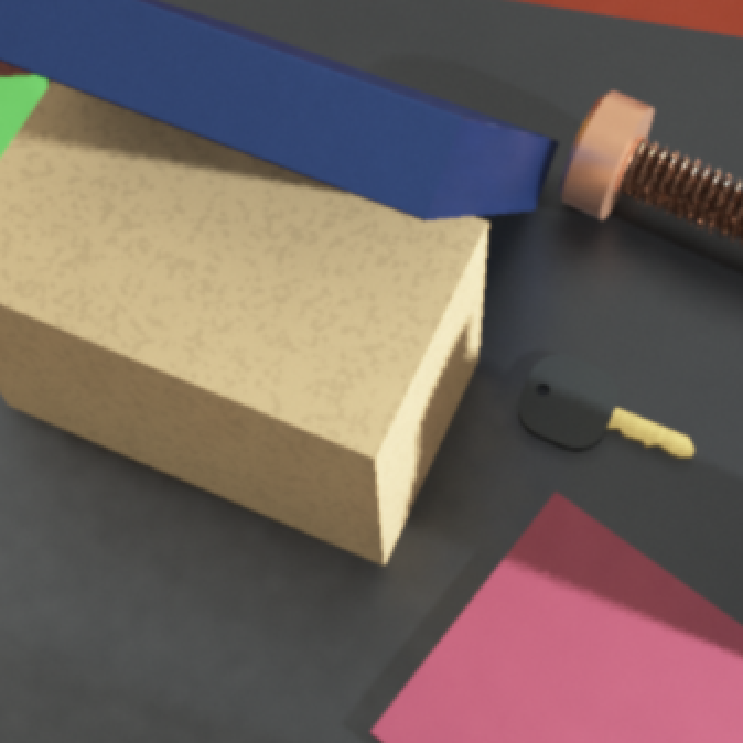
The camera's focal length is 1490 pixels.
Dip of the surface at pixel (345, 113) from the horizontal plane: 33 degrees
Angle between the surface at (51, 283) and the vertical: 90 degrees
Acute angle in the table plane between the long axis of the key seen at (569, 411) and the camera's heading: 60 degrees
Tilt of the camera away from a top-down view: 24 degrees
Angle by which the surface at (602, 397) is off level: 0 degrees
